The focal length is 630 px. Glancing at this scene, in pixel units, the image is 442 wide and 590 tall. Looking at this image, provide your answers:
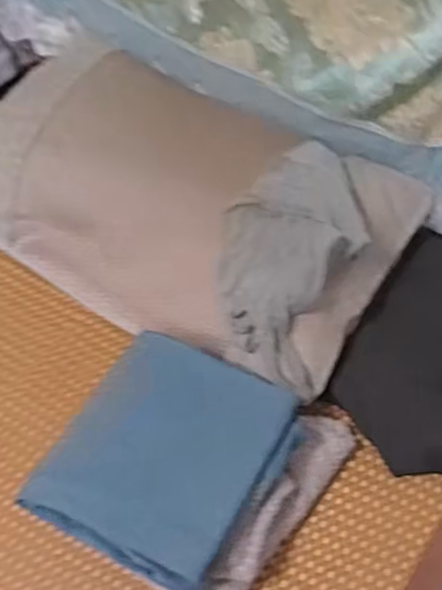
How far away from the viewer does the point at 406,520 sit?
757 millimetres

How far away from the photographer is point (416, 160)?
0.941 metres

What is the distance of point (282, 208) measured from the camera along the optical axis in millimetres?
888

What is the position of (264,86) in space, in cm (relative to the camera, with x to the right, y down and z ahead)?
(7.4, -29.5, 99.8)

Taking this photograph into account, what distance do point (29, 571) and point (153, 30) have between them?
0.824m

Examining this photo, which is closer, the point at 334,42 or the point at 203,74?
the point at 334,42

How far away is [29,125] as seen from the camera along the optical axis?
1.112 m

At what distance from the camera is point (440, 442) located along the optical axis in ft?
2.796

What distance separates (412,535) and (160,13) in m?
0.844

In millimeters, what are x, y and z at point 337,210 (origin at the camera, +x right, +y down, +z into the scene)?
(159, -106, 849)

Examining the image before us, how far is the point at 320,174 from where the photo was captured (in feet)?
2.911

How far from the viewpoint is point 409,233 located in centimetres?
93.3

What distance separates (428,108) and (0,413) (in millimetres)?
729

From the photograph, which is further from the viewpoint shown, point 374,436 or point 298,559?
point 374,436

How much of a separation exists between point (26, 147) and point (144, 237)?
0.885ft

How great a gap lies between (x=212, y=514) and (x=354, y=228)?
0.411m

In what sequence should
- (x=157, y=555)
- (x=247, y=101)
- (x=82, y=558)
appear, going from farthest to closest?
(x=247, y=101)
(x=82, y=558)
(x=157, y=555)

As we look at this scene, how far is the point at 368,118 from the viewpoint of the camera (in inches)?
35.47

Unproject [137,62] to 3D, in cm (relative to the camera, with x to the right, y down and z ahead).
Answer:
(-12.4, -37.0, 117.5)

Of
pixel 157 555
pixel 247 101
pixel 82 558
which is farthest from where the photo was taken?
pixel 247 101

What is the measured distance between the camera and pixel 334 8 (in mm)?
854

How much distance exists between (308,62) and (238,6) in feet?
0.396
